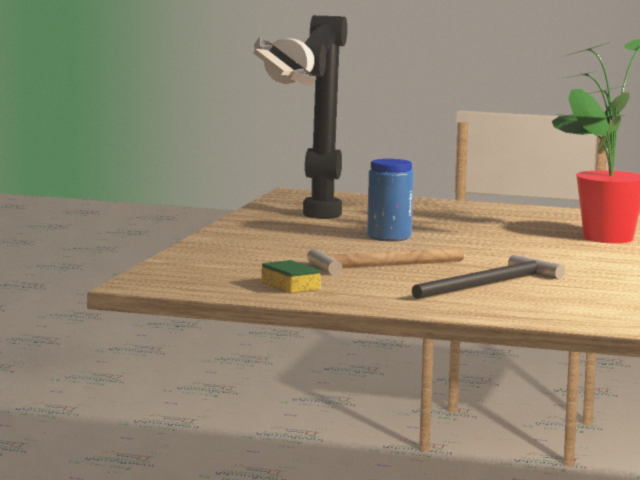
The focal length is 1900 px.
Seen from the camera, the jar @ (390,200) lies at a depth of 3.7 m.
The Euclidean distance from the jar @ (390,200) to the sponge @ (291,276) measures 0.5 m.
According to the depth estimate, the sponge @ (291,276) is 3.2 m from the camera.
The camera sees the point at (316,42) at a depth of 3.7 m.
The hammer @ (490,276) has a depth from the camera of 3.3 m.
